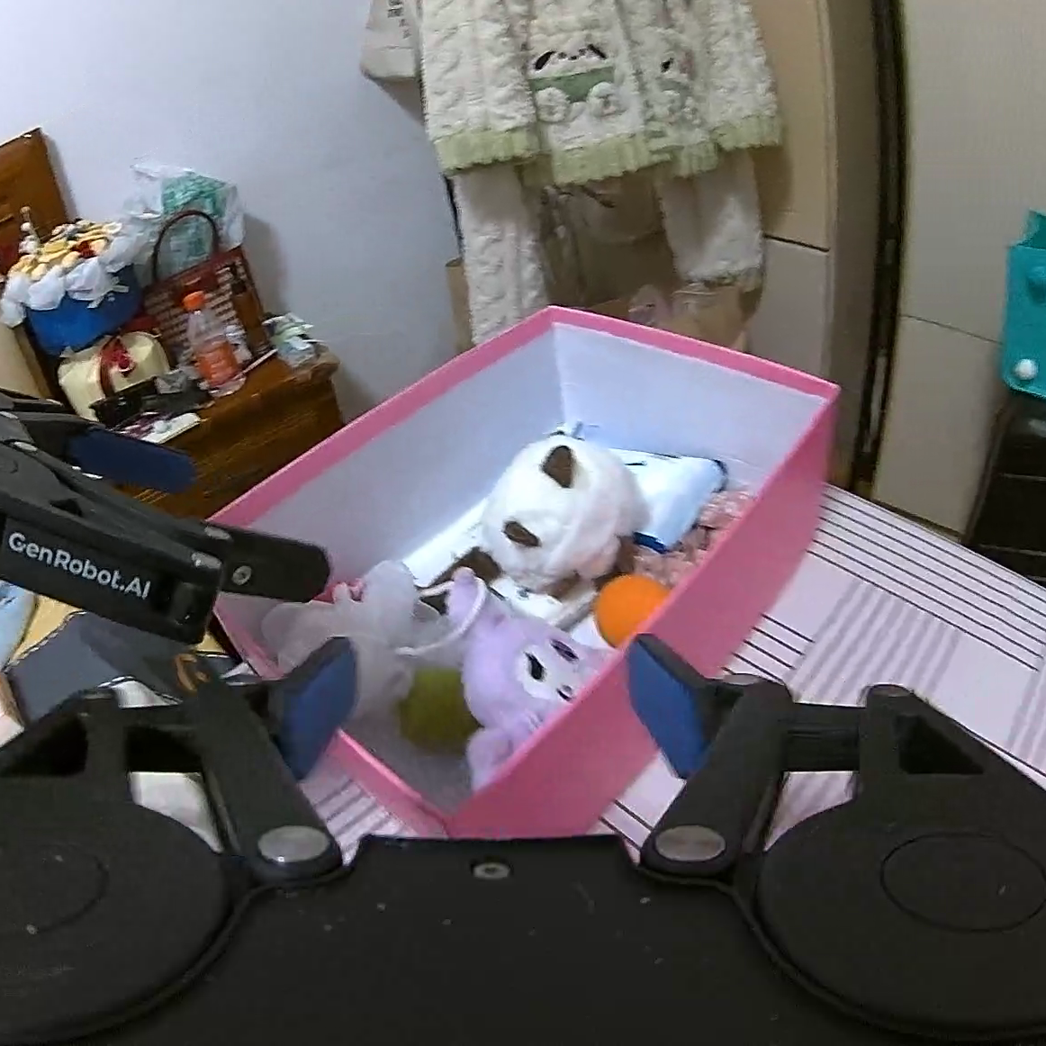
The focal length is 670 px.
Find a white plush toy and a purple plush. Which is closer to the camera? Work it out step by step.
White plush toy: pixel (562, 511), depth ≈ 31.7 cm
Purple plush: pixel (527, 670), depth ≈ 27.2 cm
Depths: 27.2 < 31.7
Answer: purple plush
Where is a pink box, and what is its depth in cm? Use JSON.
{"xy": [392, 479], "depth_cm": 37.8}
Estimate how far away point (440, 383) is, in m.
0.38
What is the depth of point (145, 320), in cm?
102.3
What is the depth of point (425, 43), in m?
0.69
